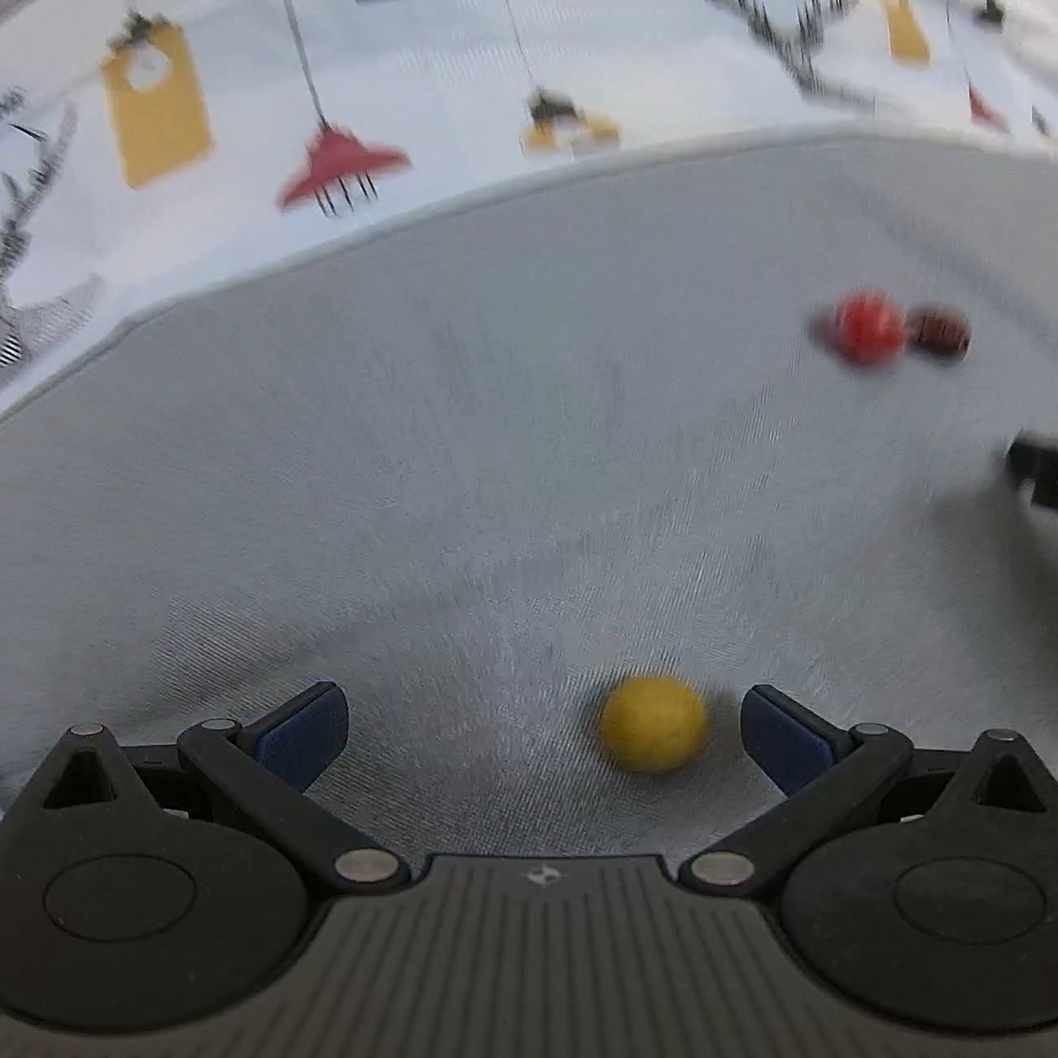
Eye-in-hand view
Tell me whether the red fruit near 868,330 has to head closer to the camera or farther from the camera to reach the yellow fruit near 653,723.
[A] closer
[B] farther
A

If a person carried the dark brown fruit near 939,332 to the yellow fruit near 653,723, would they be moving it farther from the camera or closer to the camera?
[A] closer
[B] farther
A

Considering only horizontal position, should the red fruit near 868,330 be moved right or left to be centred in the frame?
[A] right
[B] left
B

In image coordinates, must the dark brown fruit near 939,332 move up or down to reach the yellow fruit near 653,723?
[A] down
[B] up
A

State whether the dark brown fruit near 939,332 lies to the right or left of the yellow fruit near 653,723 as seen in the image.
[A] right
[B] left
A

